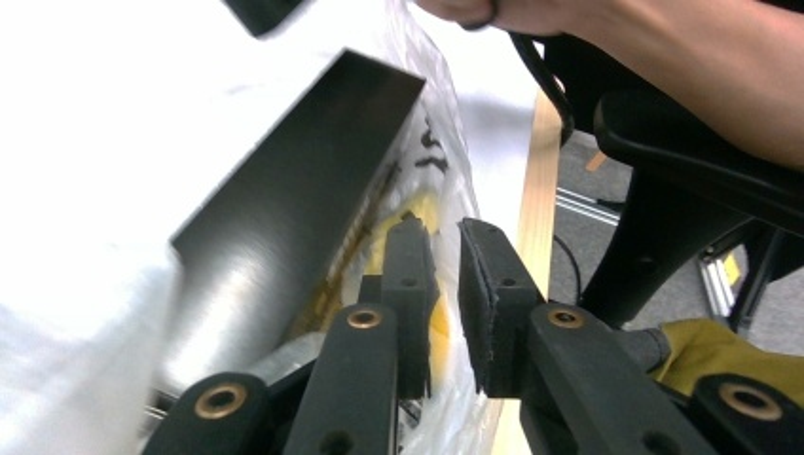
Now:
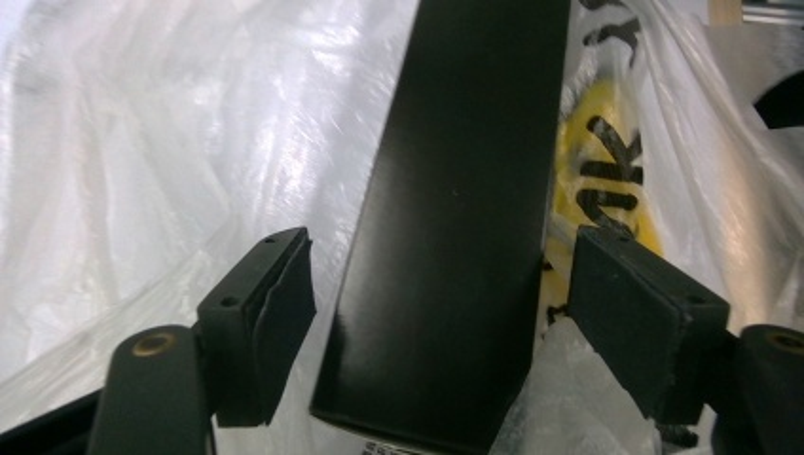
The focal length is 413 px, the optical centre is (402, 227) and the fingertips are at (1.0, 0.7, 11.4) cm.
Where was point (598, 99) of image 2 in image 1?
[417, 202]
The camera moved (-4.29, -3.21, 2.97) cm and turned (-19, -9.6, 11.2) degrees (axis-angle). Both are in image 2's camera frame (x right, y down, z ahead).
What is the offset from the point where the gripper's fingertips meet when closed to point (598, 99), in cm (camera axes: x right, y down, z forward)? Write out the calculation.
Same point in image 1: (417, 202)
Lens distortion: small
Corrected for the turn = (417, 202) rotated by (19, 9.6, -11.2) degrees = (472, 45)
Parallax in x = 472 − 598 = -126 px
Pixels from centre = 472 − 402 = 70 px
Depth = (focal length × move right − pixels from centre × move ahead) / parallax = (413 × (-4.29) − 70 × 2.97) / (-126) = (-1771.77 − 207.9) / (-126) = -1979.67 / (-126) = 15.7 cm
Right of the camera = (x − centre x) × depth / focal length = (598 − 402) × 15.7 / 413 = 7.5 cm
Down from the camera = (y − centre y) × depth / focal length = (99 − 227) × 15.7 / 413 = -4.9 cm
From the fingertips = (right, down, depth) − fingertips = (7.5, -4.9, 15.7) − (1.0, 0.7, 11.4) = (6.5, -5.6, 4.3) cm
Between the fingers? no
